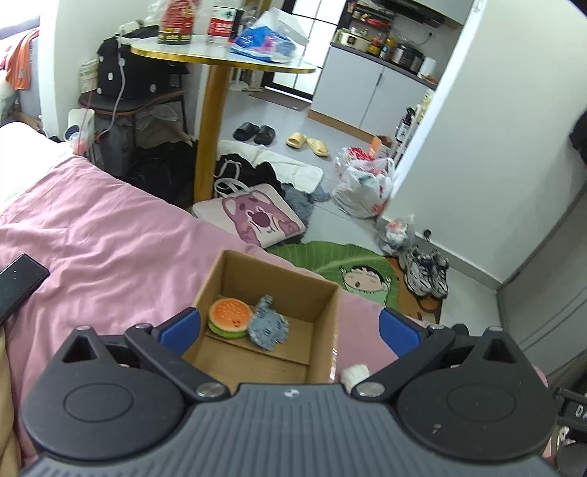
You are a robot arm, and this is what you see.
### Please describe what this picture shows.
The picture shows a lived-in room seen from above a robotic gripper, with an open cardboard box holding two small items on a pink cloth, a round-topped table, bags and footwear on the floor, and a kitchen area in the background.

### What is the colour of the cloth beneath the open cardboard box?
The cloth is pink.

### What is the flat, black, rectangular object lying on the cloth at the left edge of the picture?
It appears to be a smartphone.

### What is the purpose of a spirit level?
A spirit level is used to check whether a surface is perfectly horizontal or vertical.

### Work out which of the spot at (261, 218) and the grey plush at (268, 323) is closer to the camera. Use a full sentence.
Comparing the spot at (261, 218) with the grey plush at (268, 323), the nearer to the camera is the grey plush at (268, 323).

